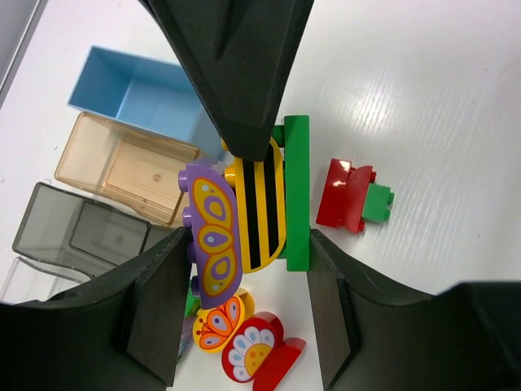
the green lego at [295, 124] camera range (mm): 125
